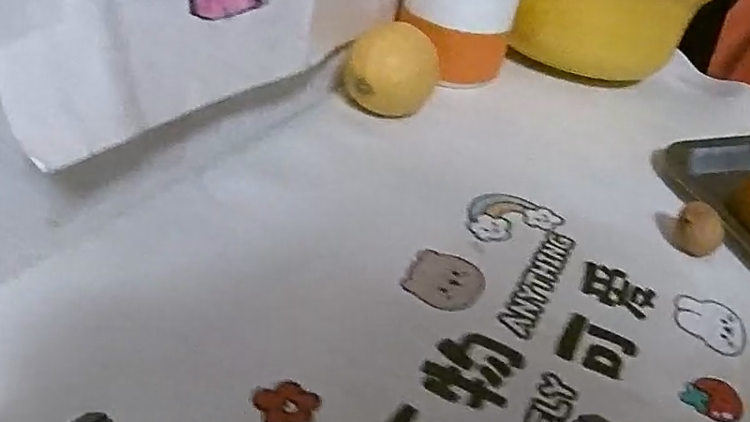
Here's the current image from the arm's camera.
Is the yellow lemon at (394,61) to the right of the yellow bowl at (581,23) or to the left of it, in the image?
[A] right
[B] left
B
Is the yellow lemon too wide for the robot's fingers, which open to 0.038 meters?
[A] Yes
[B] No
A
